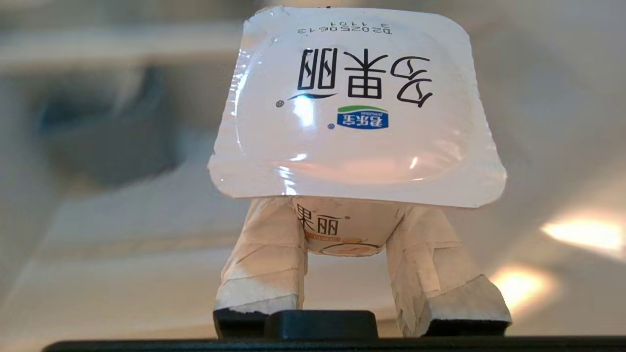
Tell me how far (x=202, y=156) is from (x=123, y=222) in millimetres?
93

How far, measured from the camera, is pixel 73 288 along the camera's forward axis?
234mm

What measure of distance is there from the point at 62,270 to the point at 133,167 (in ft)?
0.309

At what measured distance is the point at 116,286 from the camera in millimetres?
235

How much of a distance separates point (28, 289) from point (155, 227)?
9.3 cm

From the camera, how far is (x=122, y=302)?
0.228 m

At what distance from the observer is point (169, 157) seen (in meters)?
0.291

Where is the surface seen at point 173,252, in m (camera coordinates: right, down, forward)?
(-0.112, 0.059, 0.252)

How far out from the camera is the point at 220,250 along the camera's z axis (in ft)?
0.832

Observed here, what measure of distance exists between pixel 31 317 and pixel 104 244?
0.062 metres

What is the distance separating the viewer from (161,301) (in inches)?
9.04

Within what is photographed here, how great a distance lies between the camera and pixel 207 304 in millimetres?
229

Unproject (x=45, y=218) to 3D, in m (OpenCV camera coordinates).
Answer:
(-0.220, 0.034, 0.259)

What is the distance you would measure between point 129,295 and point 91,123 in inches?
5.22

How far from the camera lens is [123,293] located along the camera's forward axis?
23.2 cm

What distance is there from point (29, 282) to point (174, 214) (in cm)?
10.9

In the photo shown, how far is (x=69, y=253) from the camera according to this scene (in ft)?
0.820

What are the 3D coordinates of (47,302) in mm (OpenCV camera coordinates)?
(-192, 90, 228)
